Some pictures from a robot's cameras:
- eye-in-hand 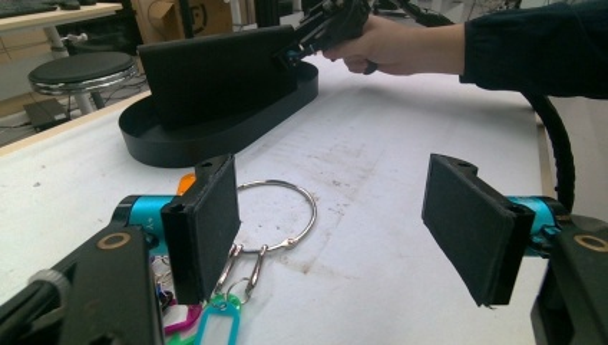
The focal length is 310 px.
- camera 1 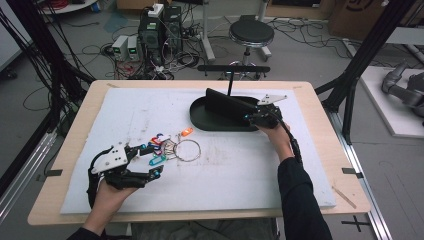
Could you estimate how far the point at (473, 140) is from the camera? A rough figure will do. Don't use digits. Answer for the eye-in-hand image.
thirty-four centimetres
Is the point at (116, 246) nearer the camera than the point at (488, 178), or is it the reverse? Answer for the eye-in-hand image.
the point at (116, 246)
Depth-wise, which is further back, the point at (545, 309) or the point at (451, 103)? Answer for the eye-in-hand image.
the point at (451, 103)
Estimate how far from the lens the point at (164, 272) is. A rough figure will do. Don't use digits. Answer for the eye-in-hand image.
twenty centimetres
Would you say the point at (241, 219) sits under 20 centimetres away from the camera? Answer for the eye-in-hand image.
nope
